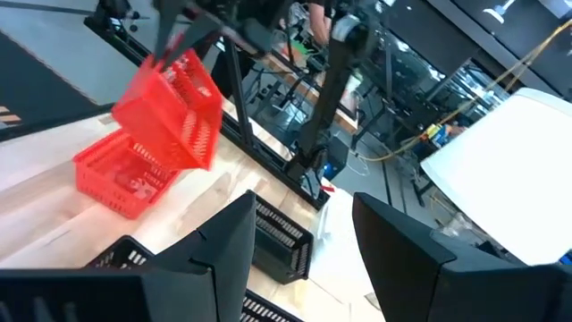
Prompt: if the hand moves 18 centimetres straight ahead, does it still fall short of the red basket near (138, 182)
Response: Yep.

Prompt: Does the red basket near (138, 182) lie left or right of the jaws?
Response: Left.

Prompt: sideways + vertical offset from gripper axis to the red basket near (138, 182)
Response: Left 23.3 centimetres, down 13.2 centimetres.

